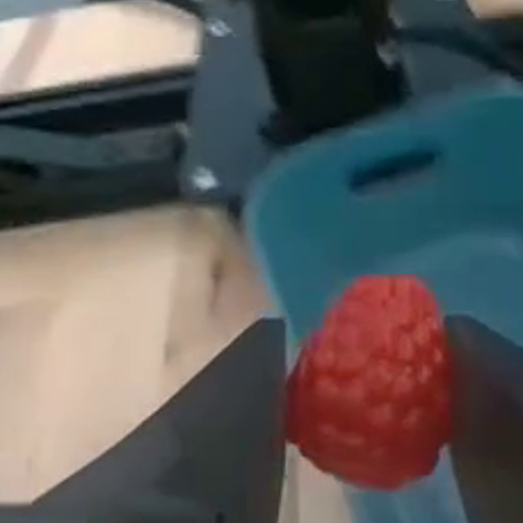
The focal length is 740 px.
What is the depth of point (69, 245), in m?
0.307
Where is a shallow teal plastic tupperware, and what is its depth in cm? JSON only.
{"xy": [435, 195], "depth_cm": 24.2}
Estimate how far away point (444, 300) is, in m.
0.246
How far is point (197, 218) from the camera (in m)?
0.306
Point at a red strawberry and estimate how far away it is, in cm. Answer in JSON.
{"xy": [368, 384], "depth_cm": 9.7}
